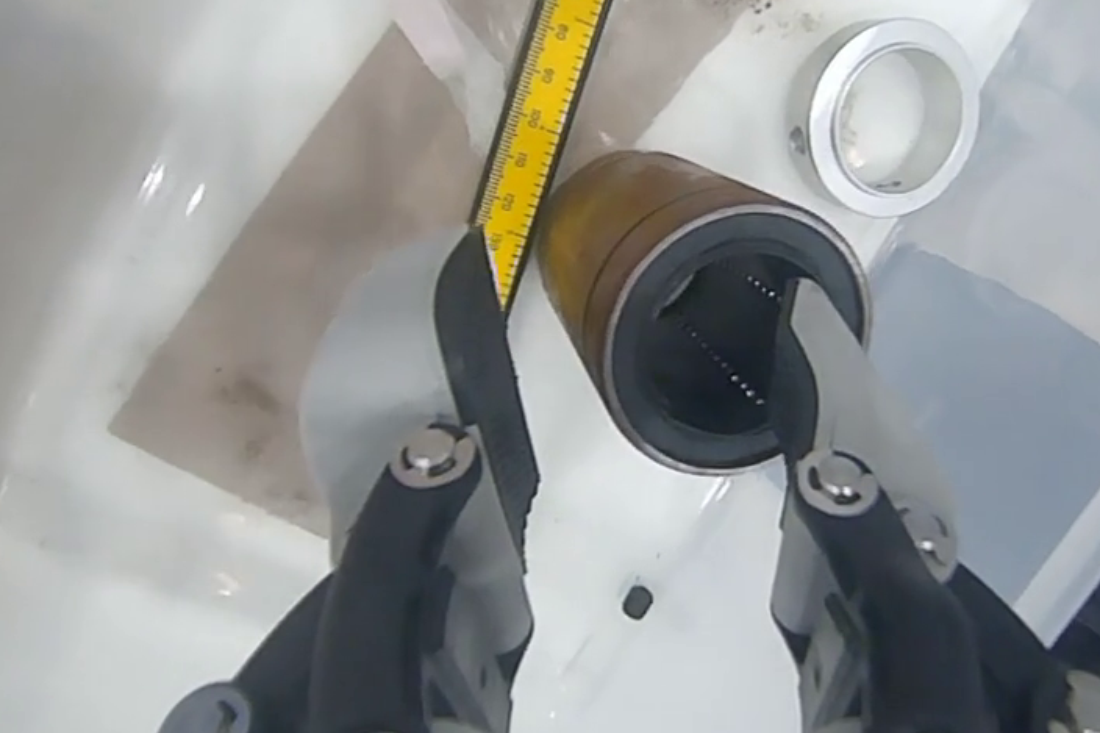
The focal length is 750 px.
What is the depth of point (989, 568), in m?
0.145
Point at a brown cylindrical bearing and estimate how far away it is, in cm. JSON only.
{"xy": [671, 263], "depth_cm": 12.1}
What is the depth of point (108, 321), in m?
0.169
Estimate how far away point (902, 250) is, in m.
0.211
